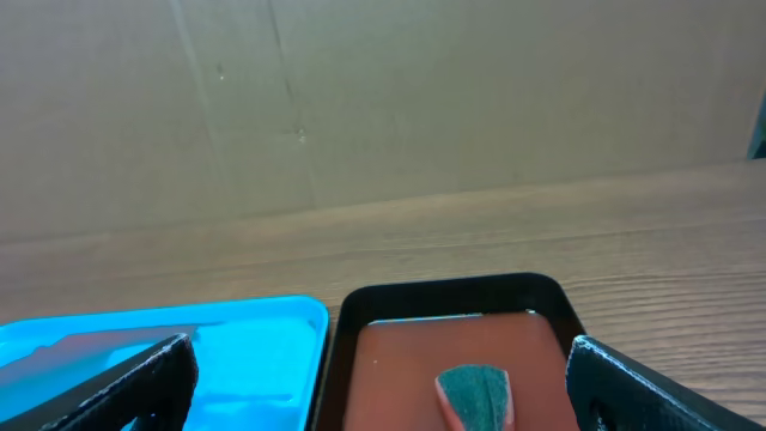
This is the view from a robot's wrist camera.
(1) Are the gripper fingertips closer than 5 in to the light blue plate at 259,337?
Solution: no
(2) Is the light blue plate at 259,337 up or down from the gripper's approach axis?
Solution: down
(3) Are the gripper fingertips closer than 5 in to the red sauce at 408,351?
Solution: no
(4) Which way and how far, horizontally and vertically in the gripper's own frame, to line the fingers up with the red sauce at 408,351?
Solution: right by 0.9 in, then down by 6.9 in
